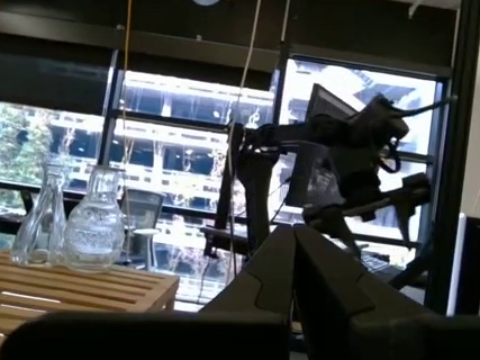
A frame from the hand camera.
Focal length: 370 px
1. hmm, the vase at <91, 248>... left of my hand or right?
Left, no doubt.
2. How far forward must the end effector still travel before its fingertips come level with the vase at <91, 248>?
Still 0.291m.
